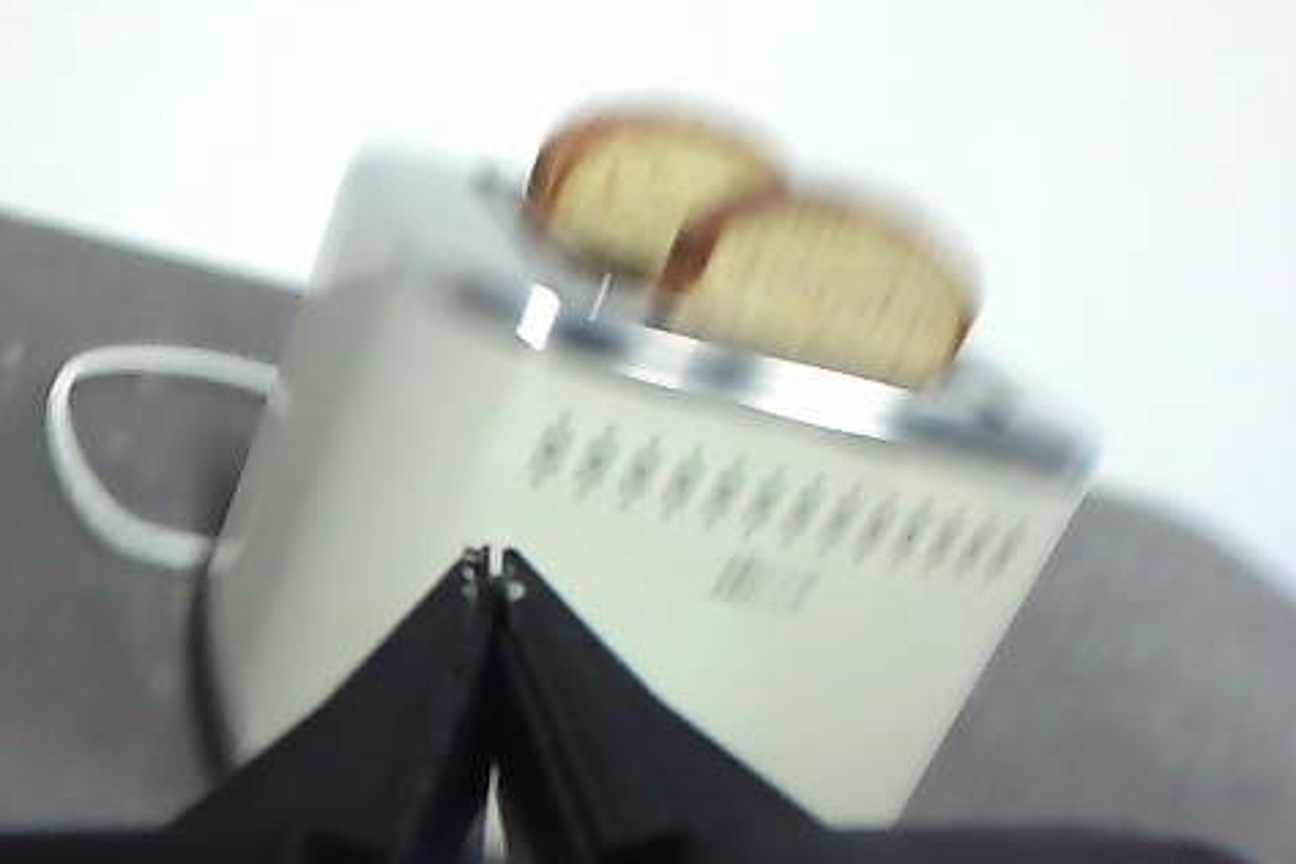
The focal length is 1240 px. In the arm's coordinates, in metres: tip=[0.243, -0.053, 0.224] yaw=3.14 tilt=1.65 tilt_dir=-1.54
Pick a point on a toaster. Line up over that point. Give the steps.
Toaster: pixel (690, 559)
Spot straight below the gripper: below the image
Offset right in the image ≈ 0.086 m
Offset up in the image ≈ 0.201 m
Image right, in the arm's axes = (cos(yaw), sin(yaw)) = (cos(3.14), sin(3.14)) = (-1.000, 0.002)
Image up, in the arm's axes = (-sin(yaw), cos(yaw)) = (-0.002, -1.000)
Move = offset right * image right + offset up * image up = 0.086 * (-1.000, 0.002) + 0.201 * (-0.002, -1.000) = (-0.086, -0.201) m
Target = tip + move = (0.243, -0.053) + (-0.086, -0.201) = (0.157, -0.254) m
Length of the move = sqrt((-0.086)^2 + (-0.201)^2) = 0.219 m
Lined up already (within 0.02 m)? 0.219 >= 0.02, so no
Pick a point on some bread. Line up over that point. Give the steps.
Bread: pixel (821, 288)
Spot straight below the gripper: below the image
Offset right in the image ≈ 0.099 m
Offset up in the image ≈ 0.238 m
Image right, in the arm's axes = (cos(yaw), sin(yaw)) = (cos(3.14), sin(3.14)) = (-1.000, 0.002)
Image up, in the arm's axes = (-sin(yaw), cos(yaw)) = (-0.002, -1.000)
Move = offset right * image right + offset up * image up = 0.099 * (-1.000, 0.002) + 0.238 * (-0.002, -1.000) = (-0.099, -0.238) m
Target = tip + move = (0.243, -0.053) + (-0.099, -0.238) = (0.144, -0.291) m
Length of the move = sqrt((-0.099)^2 + (-0.238)^2) = 0.258 m
Lined up already (within 0.02 m)? 0.258 >= 0.02, so no
